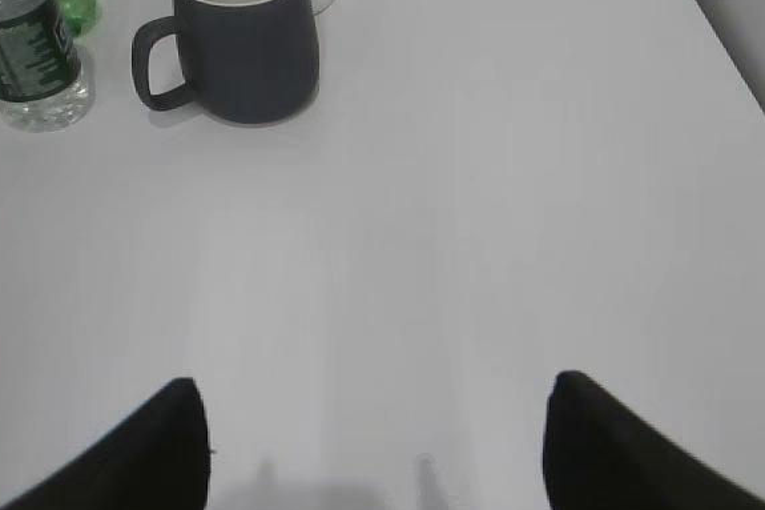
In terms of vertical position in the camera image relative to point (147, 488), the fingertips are further up.
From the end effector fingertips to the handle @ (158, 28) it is 33.1 cm.
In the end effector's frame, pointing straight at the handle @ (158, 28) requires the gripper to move up.
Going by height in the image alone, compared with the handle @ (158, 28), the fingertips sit lower.
